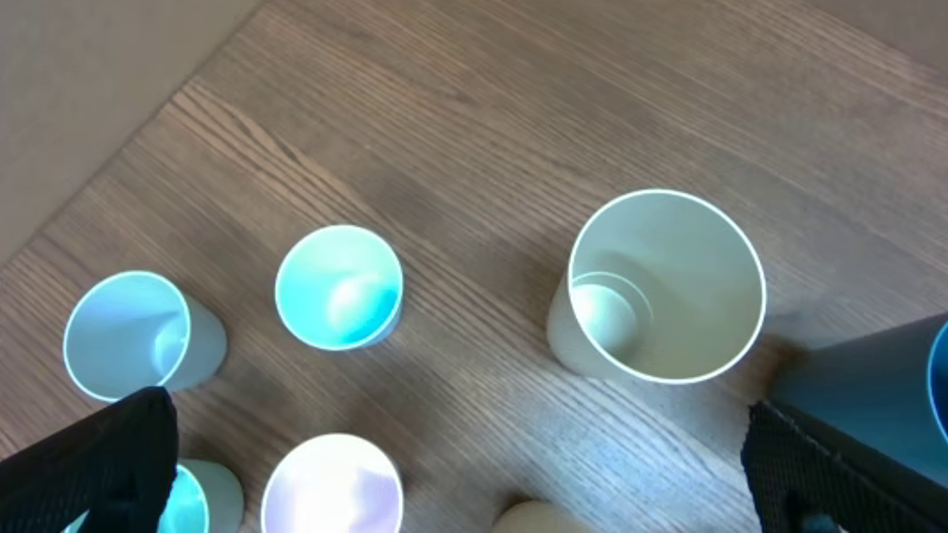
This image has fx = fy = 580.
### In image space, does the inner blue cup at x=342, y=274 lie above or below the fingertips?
above

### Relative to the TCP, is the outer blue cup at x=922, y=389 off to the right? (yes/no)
yes

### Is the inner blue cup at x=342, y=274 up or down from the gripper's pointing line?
down

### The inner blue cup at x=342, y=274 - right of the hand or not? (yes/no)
no

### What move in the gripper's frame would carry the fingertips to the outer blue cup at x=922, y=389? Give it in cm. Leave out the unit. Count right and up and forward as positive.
(20.7, -11.4, 12.8)

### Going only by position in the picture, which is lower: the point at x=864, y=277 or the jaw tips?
the jaw tips

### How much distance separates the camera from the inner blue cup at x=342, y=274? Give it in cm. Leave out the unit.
41.5

